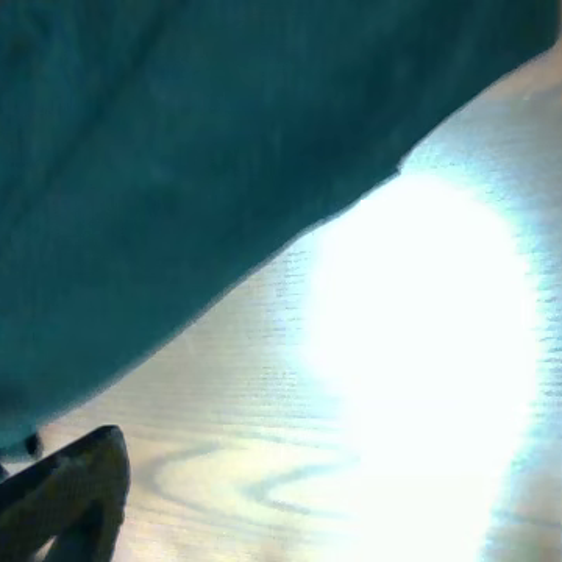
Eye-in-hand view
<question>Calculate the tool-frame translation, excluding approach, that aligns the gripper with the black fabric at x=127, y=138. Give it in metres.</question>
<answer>Left by 0.102 m, up by 0.035 m.</answer>
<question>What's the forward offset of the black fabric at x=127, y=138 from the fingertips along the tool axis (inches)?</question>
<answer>Approximately 6.2 in.</answer>
